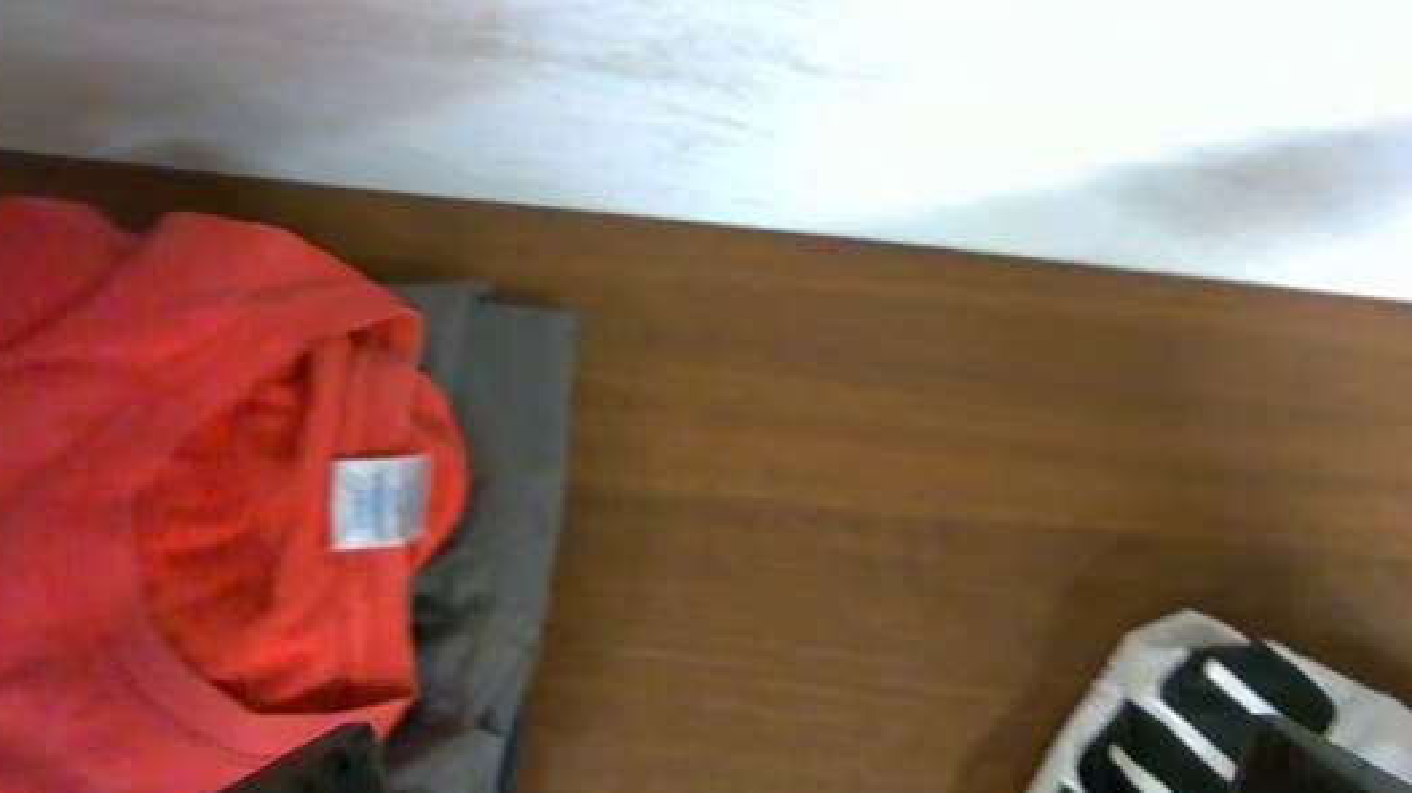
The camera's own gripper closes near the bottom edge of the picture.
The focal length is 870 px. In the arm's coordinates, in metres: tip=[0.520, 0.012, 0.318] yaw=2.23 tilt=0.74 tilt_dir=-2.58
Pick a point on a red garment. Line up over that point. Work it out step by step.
Red garment: at (188, 363)
Where the gripper would land: (754, 725)
Error right in the image: about -0.222 m
Error up in the image: about 0.132 m
Image right, in the arm's axes = (cos(yaw), sin(yaw)) = (cos(2.23), sin(2.23)) = (-0.612, 0.790)
Image up, in the arm's axes = (-sin(yaw), cos(yaw)) = (-0.790, -0.612)
Move = error right * image right + error up * image up = -0.222 * (-0.612, 0.790) + 0.132 * (-0.790, -0.612) = (0.032, -0.256) m
Target = tip + move = (0.520, 0.012) + (0.032, -0.256) = (0.552, -0.244) m
Distance to move = sqrt(0.032^2 + (-0.256)^2) = 0.258 m
Lined up to begin with (within 0.02 m)? 0.258 >= 0.02, so no
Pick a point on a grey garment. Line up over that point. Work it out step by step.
Grey garment: at (499, 346)
Where the gripper would land: (754, 725)
Error right in the image: about -0.125 m
Error up in the image: about 0.169 m
Image right, in the arm's axes = (cos(yaw), sin(yaw)) = (cos(2.23), sin(2.23)) = (-0.612, 0.790)
Image up, in the arm's axes = (-sin(yaw), cos(yaw)) = (-0.790, -0.612)
Move = error right * image right + error up * image up = -0.125 * (-0.612, 0.790) + 0.169 * (-0.790, -0.612) = (-0.057, -0.202) m
Target = tip + move = (0.520, 0.012) + (-0.057, -0.202) = (0.463, -0.190) m
Distance to move = sqrt((-0.057)^2 + (-0.202)^2) = 0.210 m
Lined up to begin with (within 0.02 m)? 0.210 >= 0.02, so no
